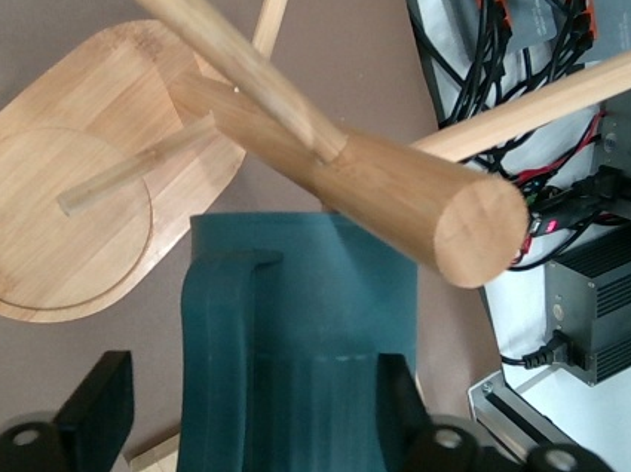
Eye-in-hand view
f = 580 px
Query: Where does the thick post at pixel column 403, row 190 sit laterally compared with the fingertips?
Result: 0.036m to the right.
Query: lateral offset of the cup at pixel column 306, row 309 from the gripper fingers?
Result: 0.015m to the right.
